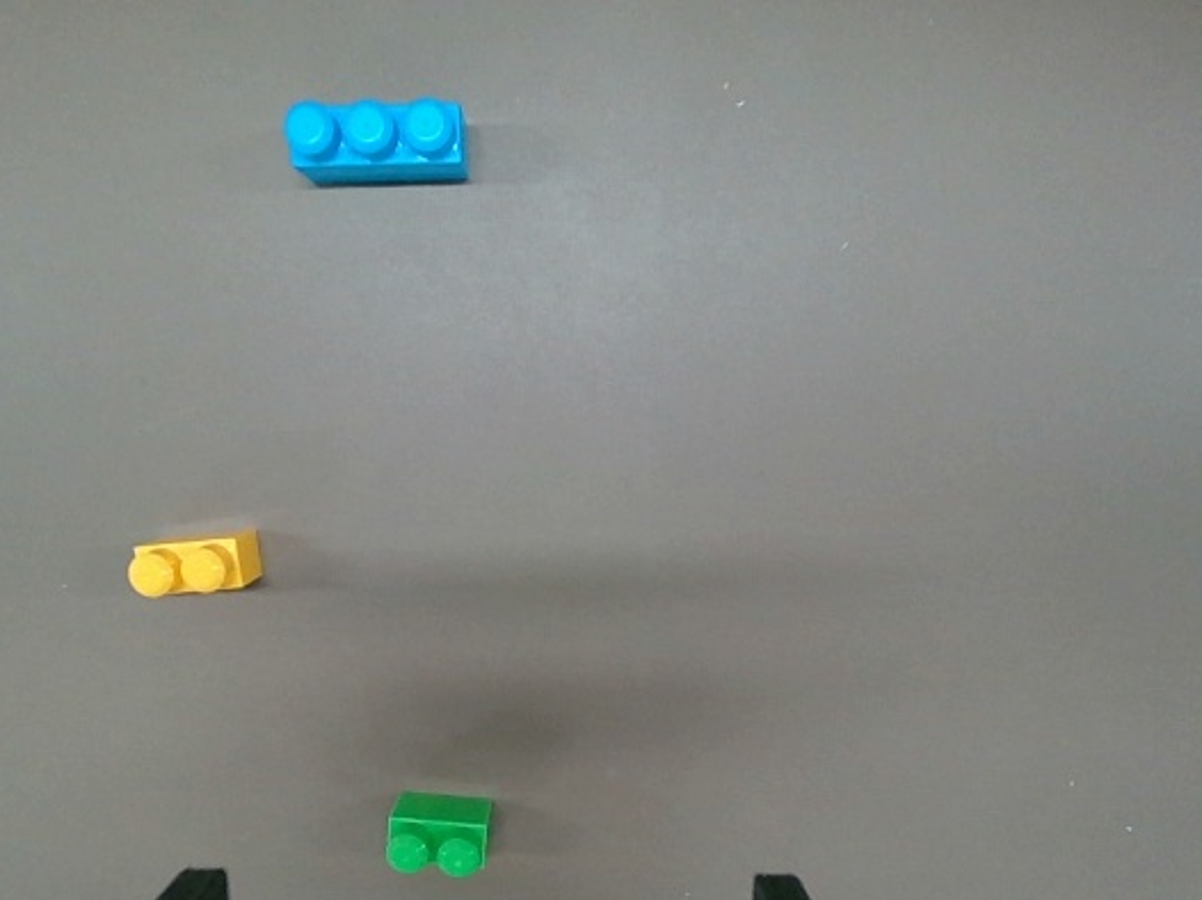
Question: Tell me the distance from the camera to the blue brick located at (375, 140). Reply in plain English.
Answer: The z-distance from the camera to the blue brick located at (375, 140) is 18.7 inches.

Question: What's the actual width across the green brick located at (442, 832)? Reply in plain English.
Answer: From the image, the width of the green brick located at (442, 832) is estimated at 2.6 inches.

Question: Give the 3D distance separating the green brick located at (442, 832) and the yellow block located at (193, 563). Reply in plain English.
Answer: Straight-line distance, the green brick located at (442, 832) to the yellow block: 8.9 inches.

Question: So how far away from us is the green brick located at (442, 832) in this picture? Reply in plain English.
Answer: The scene depth at the green brick located at (442, 832) is 22.0 inches.

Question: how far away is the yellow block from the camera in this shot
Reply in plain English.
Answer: The picture puts the yellow block at a depth of 20.4 inches.

